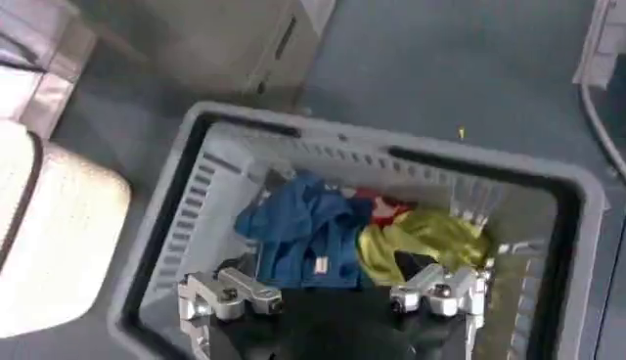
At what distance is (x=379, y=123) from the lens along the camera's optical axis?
0.518 meters

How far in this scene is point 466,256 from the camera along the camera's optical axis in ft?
1.245

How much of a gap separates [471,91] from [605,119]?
0.531 feet

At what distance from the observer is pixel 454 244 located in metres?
0.380

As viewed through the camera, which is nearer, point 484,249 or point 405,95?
point 484,249

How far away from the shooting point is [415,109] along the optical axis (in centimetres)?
50.2

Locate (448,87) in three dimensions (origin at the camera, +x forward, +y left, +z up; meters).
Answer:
(0.492, -0.206, 0.148)

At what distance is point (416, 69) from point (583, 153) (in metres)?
0.255

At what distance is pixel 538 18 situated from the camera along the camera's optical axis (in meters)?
0.469

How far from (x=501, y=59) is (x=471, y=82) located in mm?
52

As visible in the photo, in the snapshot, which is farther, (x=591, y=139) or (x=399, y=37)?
(x=399, y=37)

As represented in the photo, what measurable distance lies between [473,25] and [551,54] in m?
0.118

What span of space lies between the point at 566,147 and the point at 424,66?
9.04 inches

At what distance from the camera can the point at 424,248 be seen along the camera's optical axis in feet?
1.232

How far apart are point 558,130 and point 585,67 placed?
0.099 metres

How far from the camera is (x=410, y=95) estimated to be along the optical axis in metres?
0.513

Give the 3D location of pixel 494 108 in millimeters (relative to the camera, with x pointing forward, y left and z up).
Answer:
(458, -257, 108)

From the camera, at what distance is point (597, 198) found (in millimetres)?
236

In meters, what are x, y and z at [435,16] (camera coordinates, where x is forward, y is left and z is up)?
(0.534, -0.203, 0.279)

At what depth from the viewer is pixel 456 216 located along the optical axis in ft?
1.281
